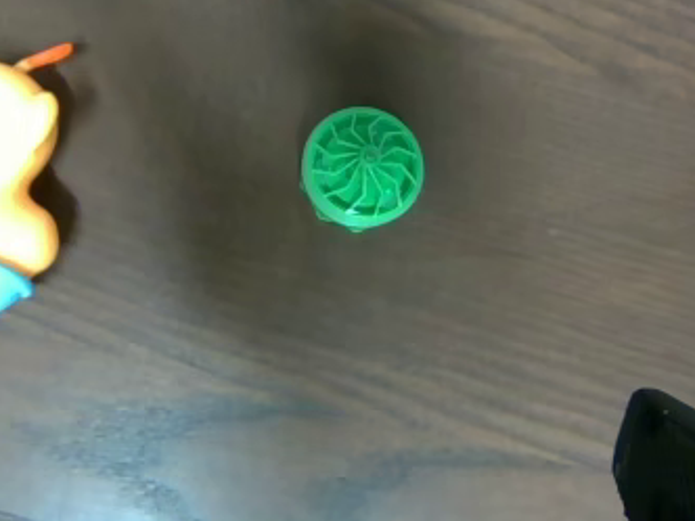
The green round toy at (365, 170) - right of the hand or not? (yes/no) Yes
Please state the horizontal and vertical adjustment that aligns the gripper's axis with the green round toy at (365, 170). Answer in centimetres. Right 3.4 centimeters and down 4.7 centimeters
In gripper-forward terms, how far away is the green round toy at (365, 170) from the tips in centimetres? About 18.6 centimeters
